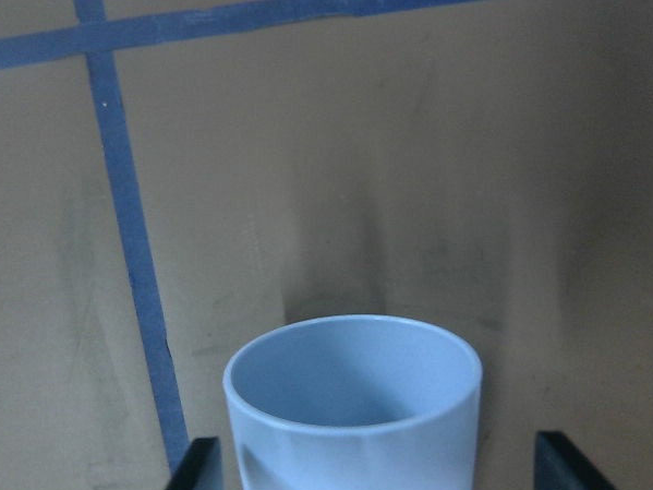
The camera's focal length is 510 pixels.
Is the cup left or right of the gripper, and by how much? That's 6 mm left.
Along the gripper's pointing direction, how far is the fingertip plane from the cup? The cup: 34 mm.
